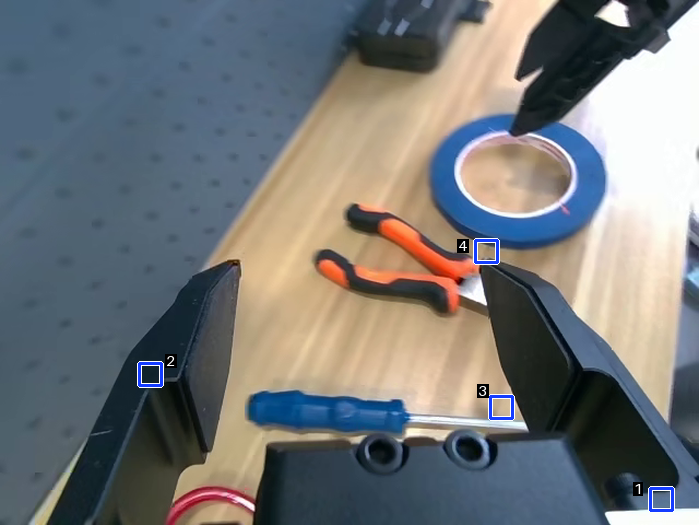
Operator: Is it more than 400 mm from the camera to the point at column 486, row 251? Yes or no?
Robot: no
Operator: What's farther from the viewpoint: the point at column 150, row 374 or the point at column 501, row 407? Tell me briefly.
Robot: The point at column 501, row 407, I'd say.
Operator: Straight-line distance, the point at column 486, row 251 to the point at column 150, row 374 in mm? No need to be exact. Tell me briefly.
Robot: 249 mm
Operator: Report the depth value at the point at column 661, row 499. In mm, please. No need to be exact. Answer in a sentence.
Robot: That's 61 mm.
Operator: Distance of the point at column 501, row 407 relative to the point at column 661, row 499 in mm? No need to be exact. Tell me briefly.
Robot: Approximately 179 mm.
